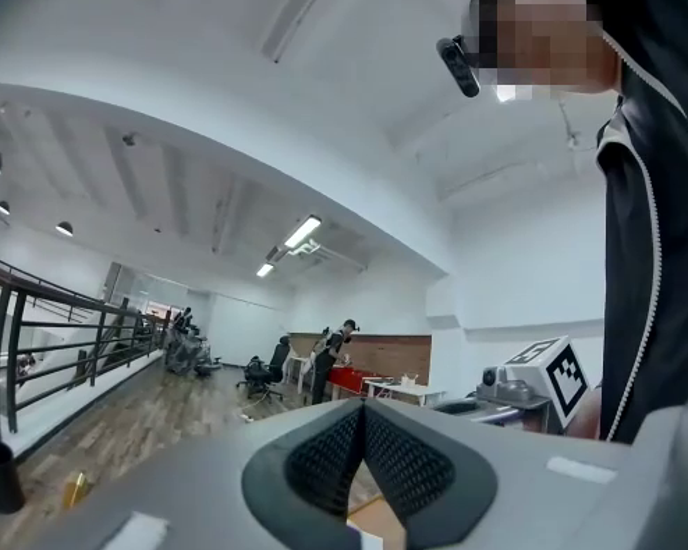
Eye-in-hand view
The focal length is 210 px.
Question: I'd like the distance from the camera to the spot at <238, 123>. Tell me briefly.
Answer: It's 1.24 metres away.

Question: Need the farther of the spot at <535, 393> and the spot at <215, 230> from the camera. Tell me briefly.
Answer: The spot at <215, 230> is more distant.

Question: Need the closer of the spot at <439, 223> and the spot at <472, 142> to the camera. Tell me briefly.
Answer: The spot at <472, 142>, I think.

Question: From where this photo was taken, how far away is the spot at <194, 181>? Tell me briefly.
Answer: It's 3.28 metres away.

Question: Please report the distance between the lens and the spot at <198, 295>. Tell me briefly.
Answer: That's 5.32 metres.

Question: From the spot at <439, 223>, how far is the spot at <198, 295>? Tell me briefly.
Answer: My estimate is 6.15 metres.

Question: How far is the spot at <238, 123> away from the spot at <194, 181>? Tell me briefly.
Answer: About 2.91 metres apart.

